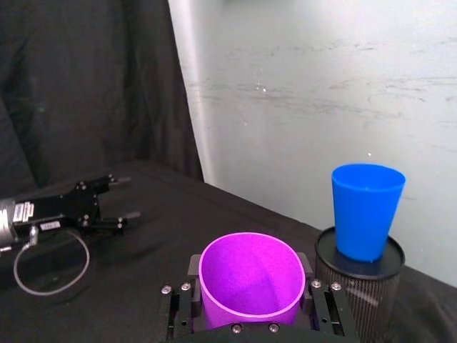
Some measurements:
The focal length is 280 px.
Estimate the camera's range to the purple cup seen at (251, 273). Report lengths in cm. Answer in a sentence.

The purple cup seen at (251, 273) appears at a camera distance of 16.8cm.

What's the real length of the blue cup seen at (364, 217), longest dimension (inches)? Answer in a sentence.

In real life, the blue cup seen at (364, 217) is about 3.7in long.

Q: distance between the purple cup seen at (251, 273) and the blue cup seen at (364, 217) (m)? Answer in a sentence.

The purple cup seen at (251, 273) and the blue cup seen at (364, 217) sit about 0.134m from each other.

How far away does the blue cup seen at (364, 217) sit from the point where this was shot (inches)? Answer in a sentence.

Relative to the camera, the blue cup seen at (364, 217) sits at a depth of 9.7in.

